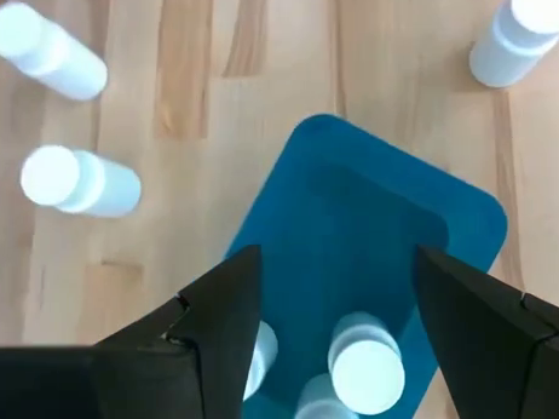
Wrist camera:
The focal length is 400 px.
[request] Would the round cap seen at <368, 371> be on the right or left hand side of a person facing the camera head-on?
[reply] left
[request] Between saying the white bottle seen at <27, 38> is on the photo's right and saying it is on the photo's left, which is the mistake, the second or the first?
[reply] the first
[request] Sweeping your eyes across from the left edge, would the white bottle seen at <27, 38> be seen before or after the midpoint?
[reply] before
